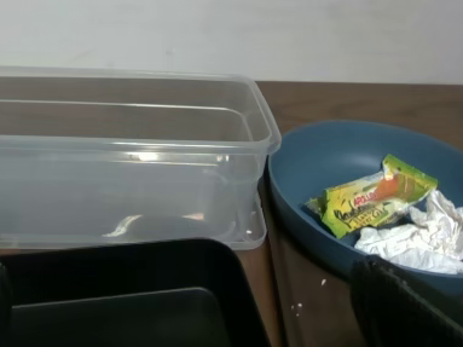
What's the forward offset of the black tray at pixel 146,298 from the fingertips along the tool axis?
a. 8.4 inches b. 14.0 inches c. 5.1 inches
c. 5.1 inches
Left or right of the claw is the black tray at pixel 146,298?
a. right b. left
b. left
